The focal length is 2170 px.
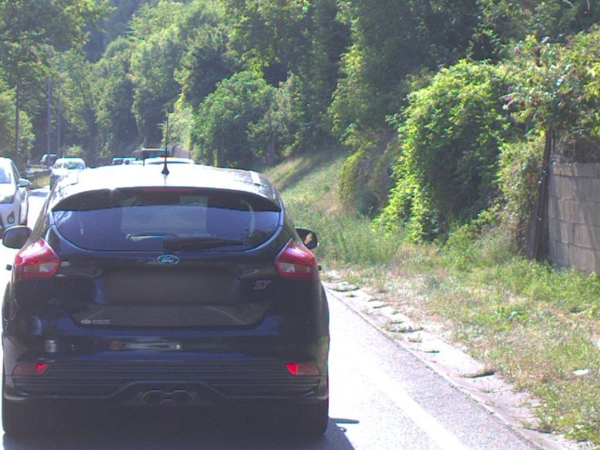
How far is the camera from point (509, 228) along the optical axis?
95.1ft

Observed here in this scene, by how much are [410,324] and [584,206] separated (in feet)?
20.4

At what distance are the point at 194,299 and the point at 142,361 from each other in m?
0.43

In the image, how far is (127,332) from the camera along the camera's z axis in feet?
36.2

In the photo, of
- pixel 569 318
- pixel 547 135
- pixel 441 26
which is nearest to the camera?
pixel 569 318

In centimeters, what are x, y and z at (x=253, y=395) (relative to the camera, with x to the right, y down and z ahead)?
(-24, 86, 1098)

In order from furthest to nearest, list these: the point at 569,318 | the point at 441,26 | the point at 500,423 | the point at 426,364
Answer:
the point at 441,26 > the point at 569,318 > the point at 426,364 > the point at 500,423

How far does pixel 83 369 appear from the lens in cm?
1101

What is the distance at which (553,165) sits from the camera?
2773cm

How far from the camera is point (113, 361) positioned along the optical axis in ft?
35.9

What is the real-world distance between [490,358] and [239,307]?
5405 mm

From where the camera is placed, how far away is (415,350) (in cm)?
1725

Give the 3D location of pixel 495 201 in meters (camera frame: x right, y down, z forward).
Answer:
(2.76, -0.34, 30.88)

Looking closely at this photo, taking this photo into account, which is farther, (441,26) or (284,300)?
(441,26)

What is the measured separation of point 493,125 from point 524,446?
2024cm

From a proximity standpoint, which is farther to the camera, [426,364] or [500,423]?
[426,364]

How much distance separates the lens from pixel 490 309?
21473mm

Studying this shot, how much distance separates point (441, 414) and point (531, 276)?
42.1 feet

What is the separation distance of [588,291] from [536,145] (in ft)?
22.2

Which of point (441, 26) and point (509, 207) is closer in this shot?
point (509, 207)

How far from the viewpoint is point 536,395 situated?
14.2 meters

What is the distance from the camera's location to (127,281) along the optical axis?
36.4 feet

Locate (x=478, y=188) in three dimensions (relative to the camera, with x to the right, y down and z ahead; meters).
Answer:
(2.60, -0.53, 31.80)
